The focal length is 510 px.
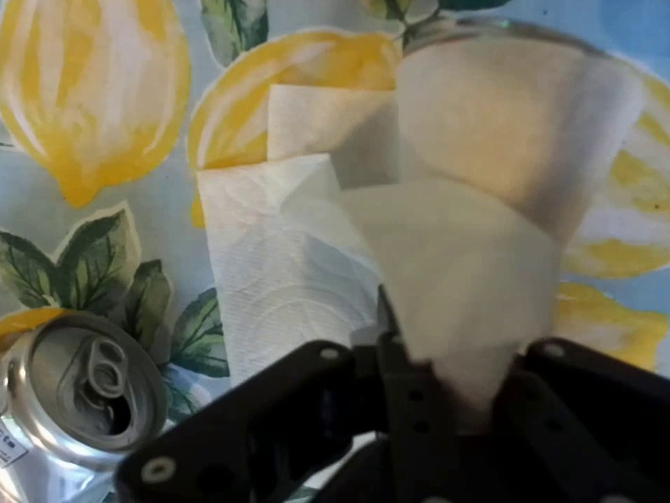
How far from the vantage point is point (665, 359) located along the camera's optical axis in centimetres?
19.2

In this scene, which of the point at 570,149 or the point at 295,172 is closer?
the point at 570,149

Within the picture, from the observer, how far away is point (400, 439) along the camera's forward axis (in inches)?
3.36

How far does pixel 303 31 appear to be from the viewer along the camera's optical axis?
6.76 inches

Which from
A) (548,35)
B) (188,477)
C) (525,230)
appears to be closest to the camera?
(188,477)

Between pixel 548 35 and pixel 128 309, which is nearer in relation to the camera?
pixel 548 35

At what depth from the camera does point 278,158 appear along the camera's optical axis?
181 mm

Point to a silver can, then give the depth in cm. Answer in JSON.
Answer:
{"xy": [84, 398], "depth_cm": 16.3}

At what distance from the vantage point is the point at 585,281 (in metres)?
0.19

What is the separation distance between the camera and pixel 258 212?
186mm

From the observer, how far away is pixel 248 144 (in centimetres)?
18.1

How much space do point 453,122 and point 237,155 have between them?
0.247 ft

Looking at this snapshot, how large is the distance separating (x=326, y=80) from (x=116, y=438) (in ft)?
0.45

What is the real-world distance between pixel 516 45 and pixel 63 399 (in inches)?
6.89

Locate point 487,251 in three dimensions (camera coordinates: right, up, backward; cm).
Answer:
(4.0, 0.0, -13.7)

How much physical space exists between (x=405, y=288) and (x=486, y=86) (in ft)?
0.22

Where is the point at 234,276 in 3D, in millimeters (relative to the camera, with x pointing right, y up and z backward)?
(-38, -10, -192)

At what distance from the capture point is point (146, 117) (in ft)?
0.59
